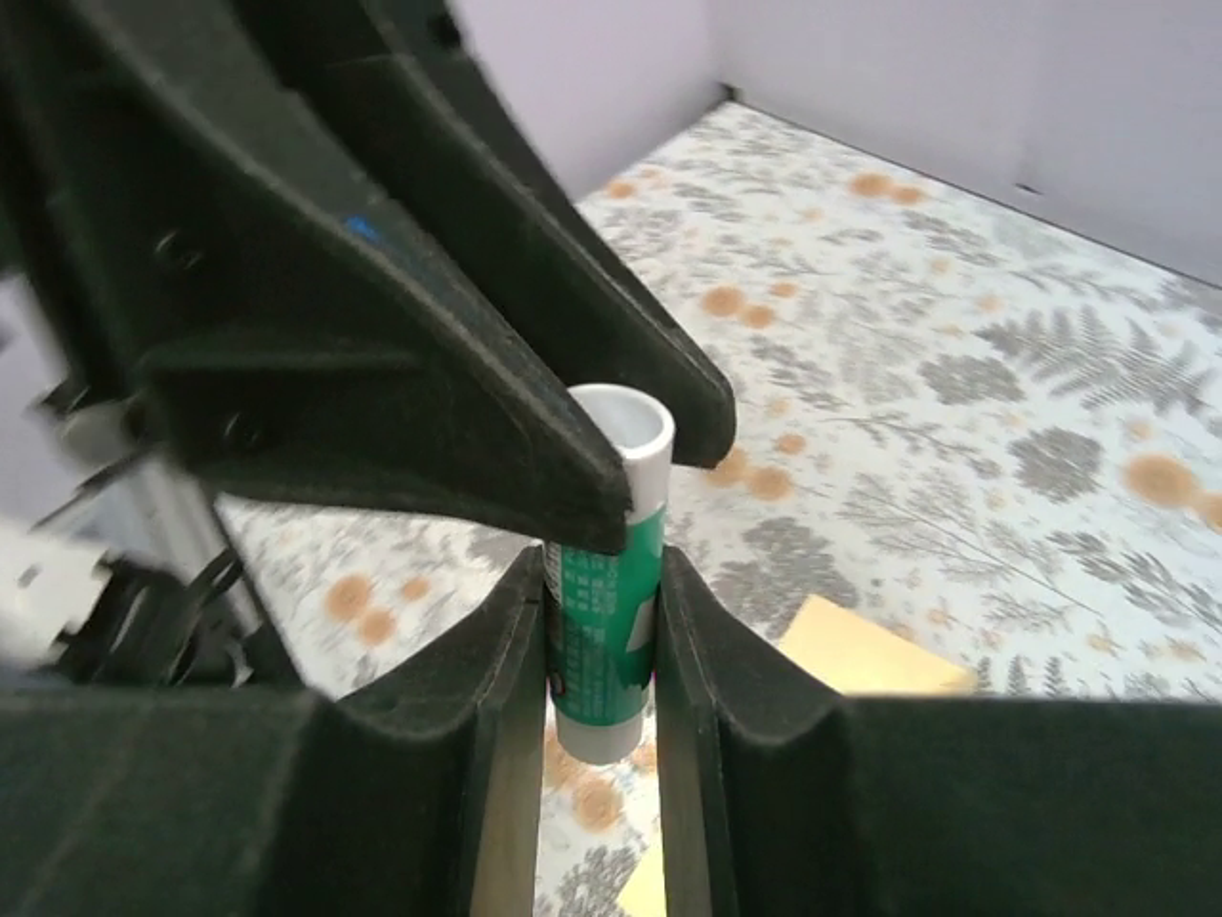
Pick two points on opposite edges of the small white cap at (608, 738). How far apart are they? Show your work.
Physical size ≈ 1.5 cm
Edge pixels: (557, 737), (639, 739)
Size in pixels = √((639 − 557)² + (739 − 737)²) = 82 px
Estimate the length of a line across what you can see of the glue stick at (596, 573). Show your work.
Physical size ≈ 1.8 cm
Edge pixels: (547, 569), (659, 579)
Size in pixels = √((659 − 547)² + (579 − 569)²) = 112 px
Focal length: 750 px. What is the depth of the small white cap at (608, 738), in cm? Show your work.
Distance = focal length × physical size / size in pixels = 750 × 1.5 / 82 = 13.7 cm
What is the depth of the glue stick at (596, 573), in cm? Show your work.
Distance = focal length × physical size / size in pixels = 750 × 1.8 / 112 = 12.1 cm
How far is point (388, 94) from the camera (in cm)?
11.1
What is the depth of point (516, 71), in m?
0.749
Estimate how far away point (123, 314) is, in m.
0.104
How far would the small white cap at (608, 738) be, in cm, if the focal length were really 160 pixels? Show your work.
Distance = focal length × physical size / size in pixels = 160 × 1.5 / 82 = 2.9 cm
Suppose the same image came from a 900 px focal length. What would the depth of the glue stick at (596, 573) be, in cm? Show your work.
Distance = focal length × physical size / size in pixels = 900 × 1.8 / 112 = 14.5 cm
